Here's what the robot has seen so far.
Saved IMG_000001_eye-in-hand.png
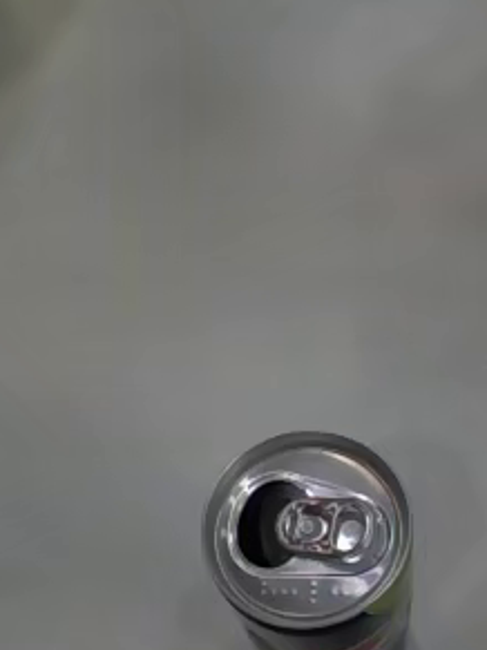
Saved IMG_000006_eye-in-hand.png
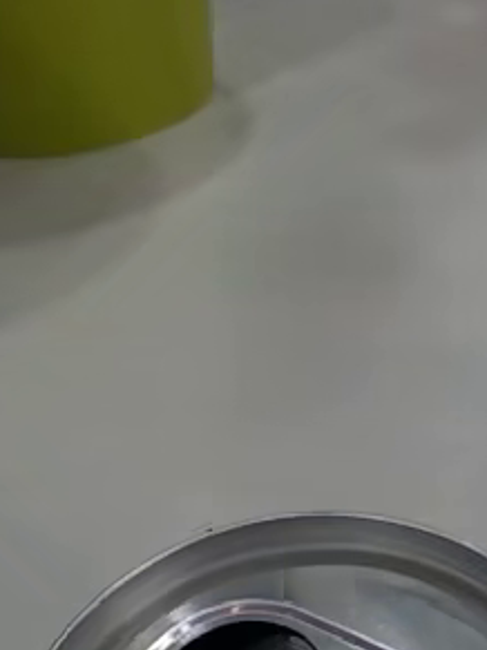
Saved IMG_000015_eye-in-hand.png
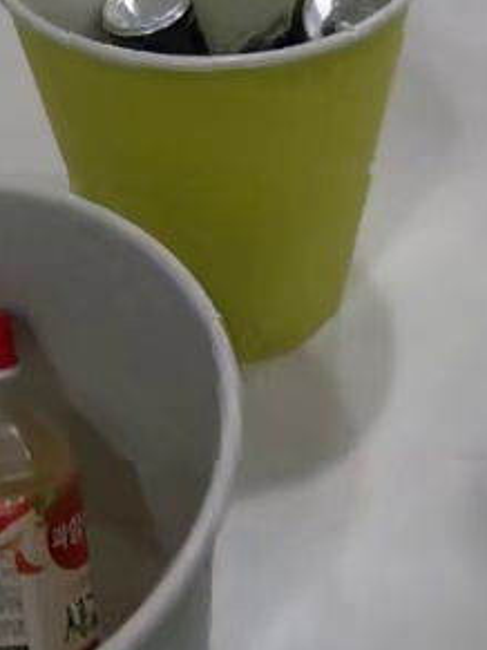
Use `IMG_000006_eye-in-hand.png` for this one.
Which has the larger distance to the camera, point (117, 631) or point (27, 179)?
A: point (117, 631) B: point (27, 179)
B
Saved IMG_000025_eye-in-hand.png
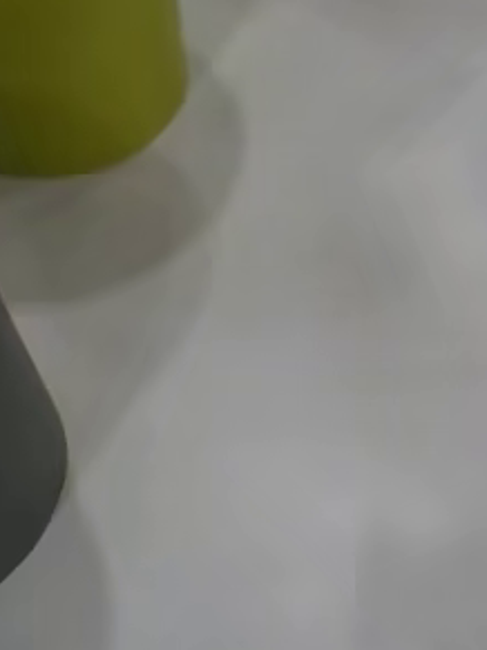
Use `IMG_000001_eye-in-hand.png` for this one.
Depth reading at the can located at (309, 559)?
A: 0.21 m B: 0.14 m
A
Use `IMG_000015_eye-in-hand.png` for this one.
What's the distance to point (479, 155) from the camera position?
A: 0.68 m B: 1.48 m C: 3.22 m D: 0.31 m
A
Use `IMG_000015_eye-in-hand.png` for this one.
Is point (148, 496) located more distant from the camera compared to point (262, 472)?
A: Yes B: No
B
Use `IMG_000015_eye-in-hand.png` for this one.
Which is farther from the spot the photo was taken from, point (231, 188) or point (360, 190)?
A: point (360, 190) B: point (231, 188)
A
